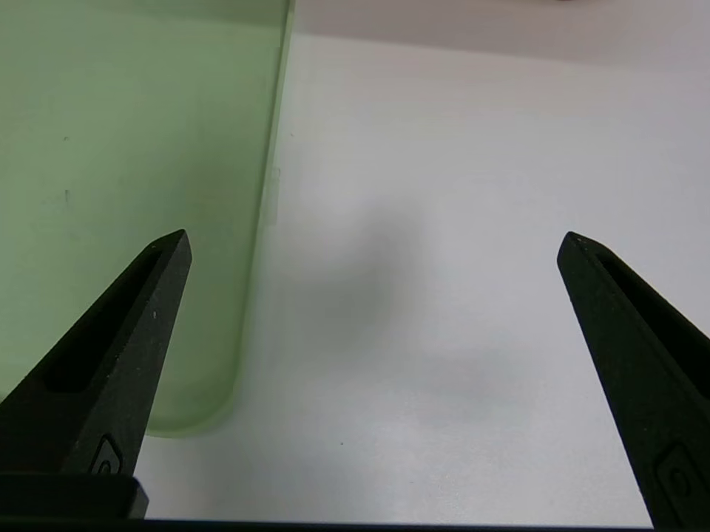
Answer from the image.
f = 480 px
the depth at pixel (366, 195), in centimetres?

26.5 cm.

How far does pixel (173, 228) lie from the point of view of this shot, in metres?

0.252 m.

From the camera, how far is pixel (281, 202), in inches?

10.3 in.

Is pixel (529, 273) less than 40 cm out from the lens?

Yes.

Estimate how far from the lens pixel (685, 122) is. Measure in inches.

11.3 in.

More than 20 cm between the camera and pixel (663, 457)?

No.

